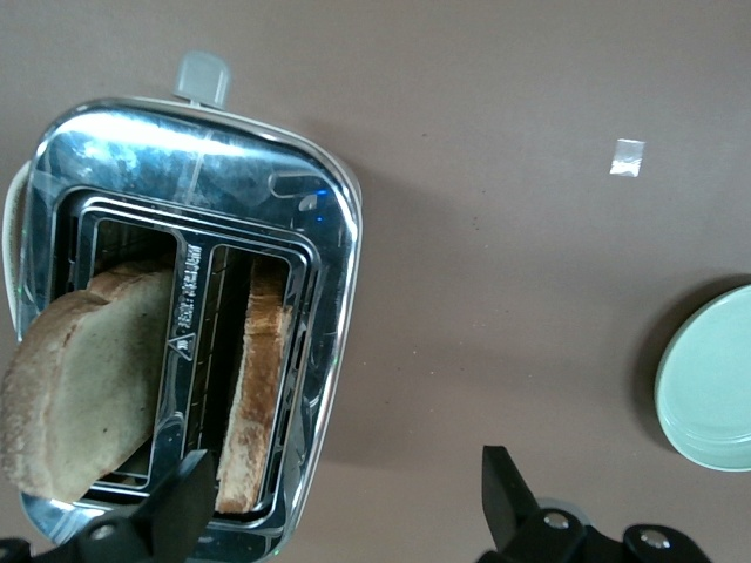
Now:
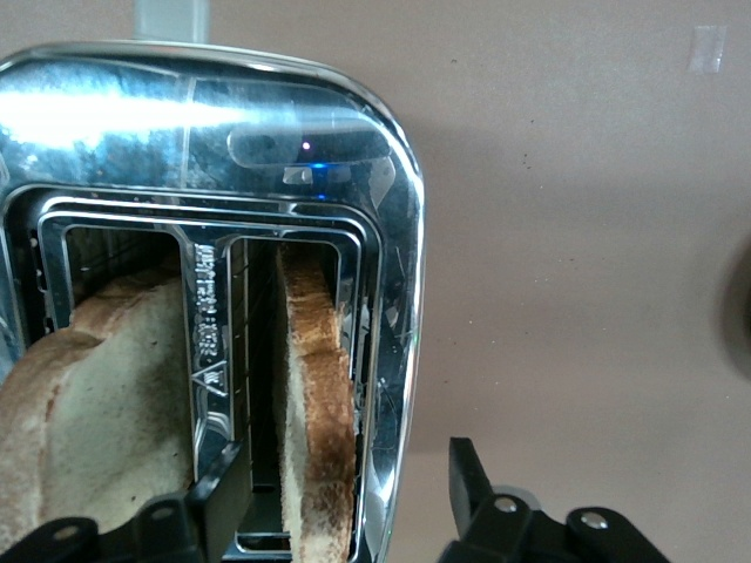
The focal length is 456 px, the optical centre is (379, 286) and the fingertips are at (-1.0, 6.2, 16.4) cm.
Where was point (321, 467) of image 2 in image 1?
[248, 412]
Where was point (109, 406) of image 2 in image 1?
[104, 352]
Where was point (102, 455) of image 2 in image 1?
[91, 387]
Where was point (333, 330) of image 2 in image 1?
[277, 321]
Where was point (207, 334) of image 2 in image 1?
[185, 311]
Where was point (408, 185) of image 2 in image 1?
[345, 227]
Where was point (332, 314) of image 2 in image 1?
[279, 310]
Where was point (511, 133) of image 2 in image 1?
[465, 198]
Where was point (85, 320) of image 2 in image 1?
[98, 286]
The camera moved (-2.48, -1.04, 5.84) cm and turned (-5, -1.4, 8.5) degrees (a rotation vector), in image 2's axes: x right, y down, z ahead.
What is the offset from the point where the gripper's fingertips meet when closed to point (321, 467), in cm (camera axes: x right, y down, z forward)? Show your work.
Match in image 1: (248, 412)
Lens distortion: small
Corrected for the turn = (248, 412) rotated by (5, 1.4, -8.5) degrees = (279, 386)
Disparity in y = 386 - 467 = -81 px
Pixels from centre = 386 - 286 = 100 px
Depth = (focal length * move down - pixels from centre * move ahead) / disparity = (456 * (-1.04) - 100 * 5.84) / (-81) = (-474.24 - 584) / (-81) = -1058.24 / (-81) = 13.1 cm
Right of the camera = (x - centre x) * depth / focal length = (321 - 379) * 13.1 / 456 = -1.7 cm
Down from the camera = (y - centre y) * depth / focal length = (467 - 286) * 13.1 / 456 = 5.2 cm
Offset = (right, down, depth) - fingertips = (-1.7, 5.2, 13.1) - (-1.0, 6.2, 16.4) = (-0.7, -1.0, -3.3) cm
Between the fingers? maybe
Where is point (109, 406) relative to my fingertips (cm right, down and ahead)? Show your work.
Match in image 1: (104, 352)
Lens distortion: small
Corrected for the turn = (104, 352) rotated by (5, 1.4, -8.5) degrees = (132, 349)
Disparity in y = 349 - 406 = -57 px
Pixels from centre = 349 - 286 = 63 px
Depth = (focal length * move down - pixels from centre * move ahead) / disparity = (456 * (-1.04) - 63 * 5.84) / (-57) = (-474.24 - 367.92) / (-57) = -842.16 / (-57) = 14.8 cm
Right of the camera = (x - centre x) * depth / focal length = (109 - 379) * 14.8 / 456 = -8.8 cm
Down from the camera = (y - centre y) * depth / focal length = (406 - 286) * 14.8 / 456 = 3.9 cm
Offset = (right, down, depth) - fingertips = (-8.8, 3.9, 14.8) - (-1.0, 6.2, 16.4) = (-7.8, -2.3, -1.6) cm
Between the fingers? no
